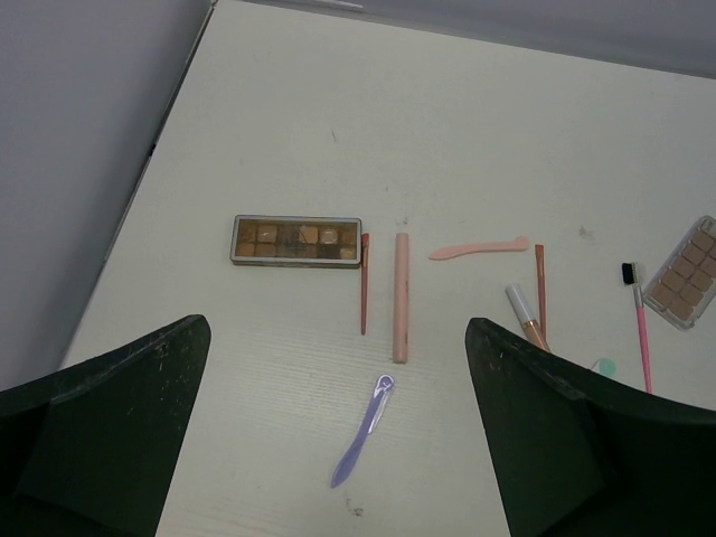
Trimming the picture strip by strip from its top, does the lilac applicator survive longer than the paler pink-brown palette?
yes

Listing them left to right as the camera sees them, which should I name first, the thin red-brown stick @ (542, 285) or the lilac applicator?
the lilac applicator

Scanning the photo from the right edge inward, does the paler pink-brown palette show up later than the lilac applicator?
no

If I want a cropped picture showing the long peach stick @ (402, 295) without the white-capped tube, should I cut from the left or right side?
right

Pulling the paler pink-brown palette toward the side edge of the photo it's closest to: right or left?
right

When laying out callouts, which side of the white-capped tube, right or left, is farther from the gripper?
right

